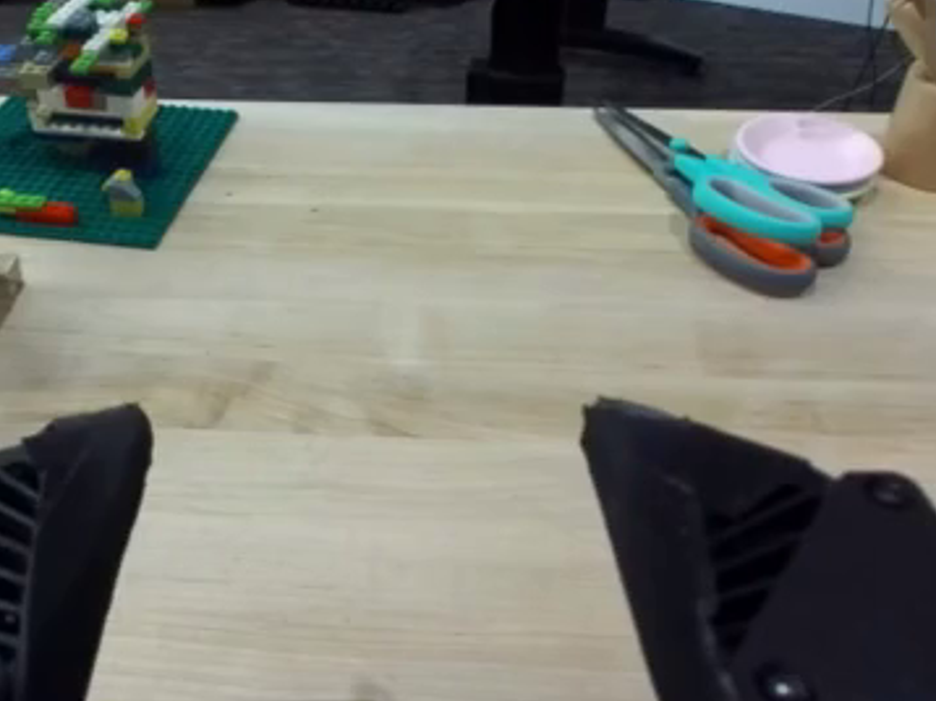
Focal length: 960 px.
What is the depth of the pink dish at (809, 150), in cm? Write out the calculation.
Actual span ≈ 7.7 cm
Edges: (740, 127), (880, 169)
Apparent span = sqrt((880 - 740)^2 + (169 - 127)^2) = 146 px
Depth = focal length * actual span / apparent span = 960 * 7.7 / 146 = 50.6 cm
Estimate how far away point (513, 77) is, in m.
1.429
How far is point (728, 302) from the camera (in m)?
0.469
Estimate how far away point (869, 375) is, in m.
0.426
